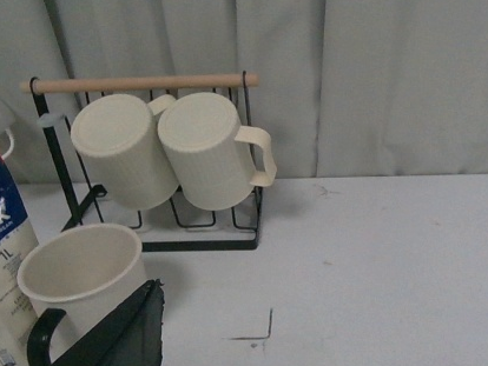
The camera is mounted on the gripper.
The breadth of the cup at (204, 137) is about 8.7 centimetres.
